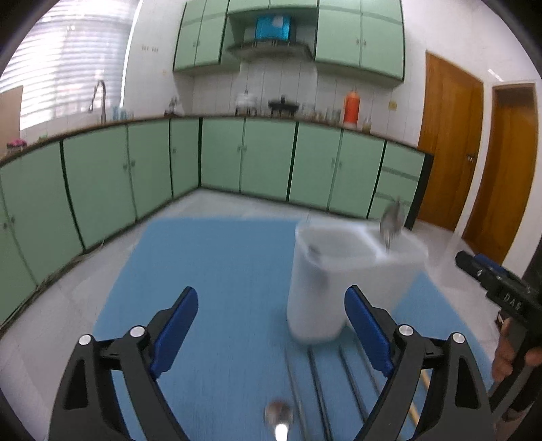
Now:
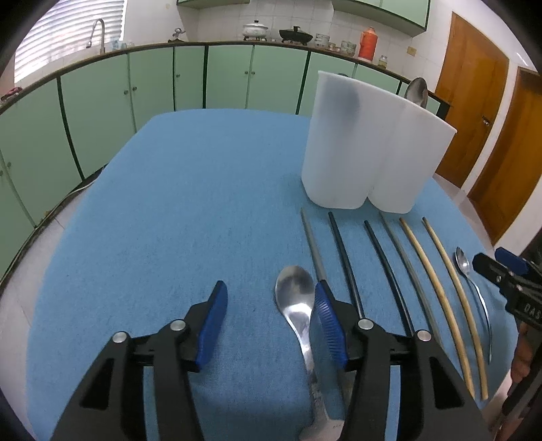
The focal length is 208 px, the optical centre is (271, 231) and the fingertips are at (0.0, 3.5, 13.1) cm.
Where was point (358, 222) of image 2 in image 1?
[334, 351]
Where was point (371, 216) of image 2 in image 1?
[346, 340]
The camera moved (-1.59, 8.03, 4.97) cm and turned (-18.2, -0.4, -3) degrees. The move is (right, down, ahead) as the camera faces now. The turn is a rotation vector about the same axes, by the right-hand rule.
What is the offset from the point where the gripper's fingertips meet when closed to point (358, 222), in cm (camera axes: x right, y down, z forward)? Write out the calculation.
In image 1: (334, 351)
Lens distortion: too large to triangulate
Estimated depth ≈ 18.9 cm
Right of the camera ≈ 8.4 cm
Down from the camera ≈ -0.8 cm
From the fingertips = (right, down, depth) − fingertips = (8.4, -0.8, 18.9) − (0.0, 3.5, 13.1) = (8.4, -4.3, 5.8) cm
Between the fingers? no
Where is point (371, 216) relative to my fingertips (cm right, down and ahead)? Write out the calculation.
In image 1: (346, 340)
Lens distortion: too large to triangulate
Estimated depth ≈ 19.8 cm
Right of the camera ≈ 10.4 cm
Down from the camera ≈ -1.5 cm
From the fingertips = (right, down, depth) − fingertips = (10.4, -1.5, 19.8) − (0.0, 3.5, 13.1) = (10.4, -5.0, 6.7) cm
Between the fingers? no
